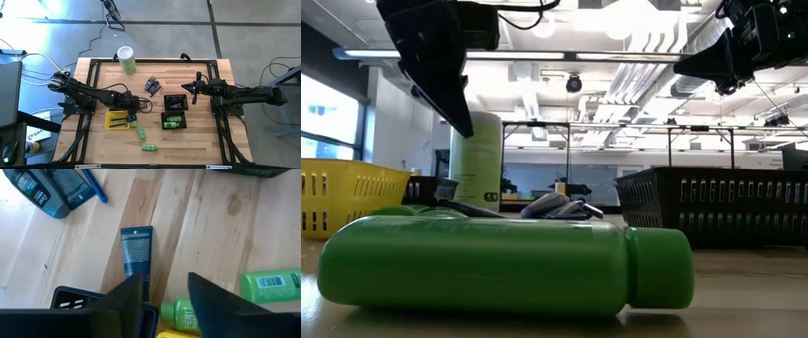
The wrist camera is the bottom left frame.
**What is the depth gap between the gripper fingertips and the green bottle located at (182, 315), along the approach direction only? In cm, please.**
Roughly 4.7 cm ahead of the tips.

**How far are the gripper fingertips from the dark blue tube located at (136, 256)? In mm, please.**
Around 93 mm to the dark blue tube located at (136, 256).

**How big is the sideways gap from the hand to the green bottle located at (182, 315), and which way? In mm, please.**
26 mm right or so.

